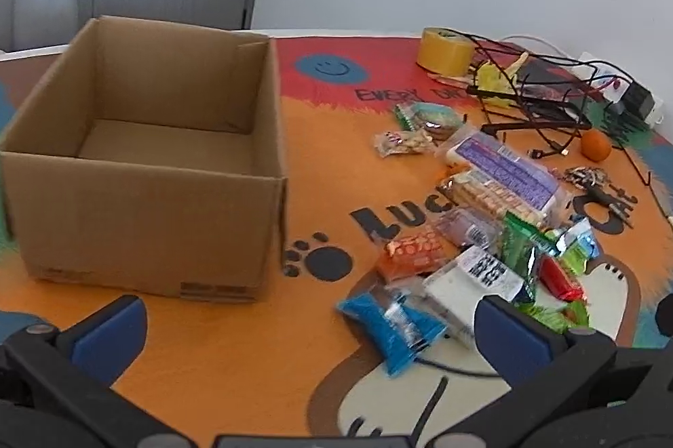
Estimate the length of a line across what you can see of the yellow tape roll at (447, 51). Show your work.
True size ≈ 7.5 cm
Edges: (419, 46), (471, 58)
Size in pixels = sqrt((471 - 419)^2 + (58 - 46)^2) = 53 px
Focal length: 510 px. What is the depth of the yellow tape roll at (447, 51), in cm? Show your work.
Distance = focal length * true size / size in pixels = 510 * 7.5 / 53 = 72.2 cm
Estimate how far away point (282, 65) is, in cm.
60.6
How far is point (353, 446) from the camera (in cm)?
6.0
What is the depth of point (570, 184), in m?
0.510
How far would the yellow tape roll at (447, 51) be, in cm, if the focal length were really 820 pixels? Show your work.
Distance = focal length * true size / size in pixels = 820 * 7.5 / 53 = 116.0 cm
